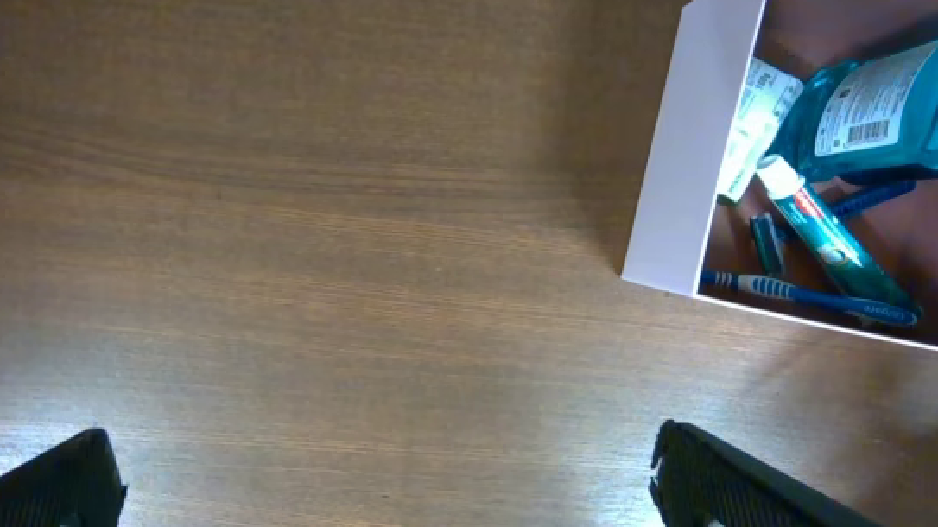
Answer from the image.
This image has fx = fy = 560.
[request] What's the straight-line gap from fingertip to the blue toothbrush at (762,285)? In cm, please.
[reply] 37.1
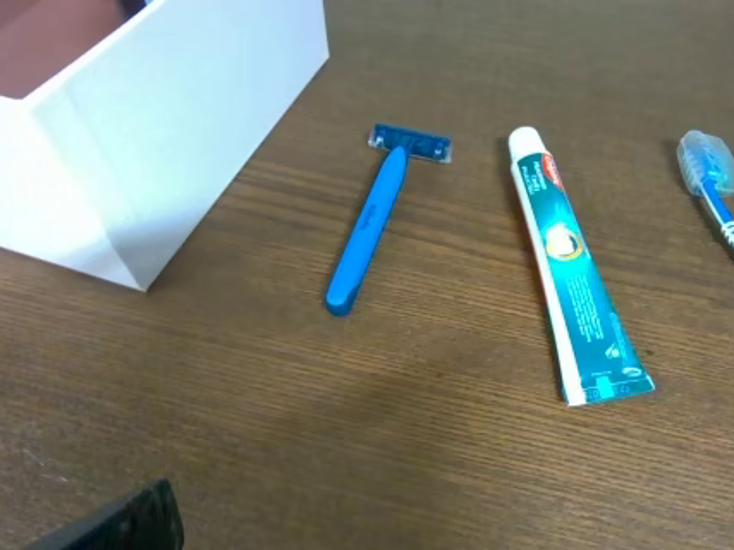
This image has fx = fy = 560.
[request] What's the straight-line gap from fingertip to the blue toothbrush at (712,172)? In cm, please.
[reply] 25.3
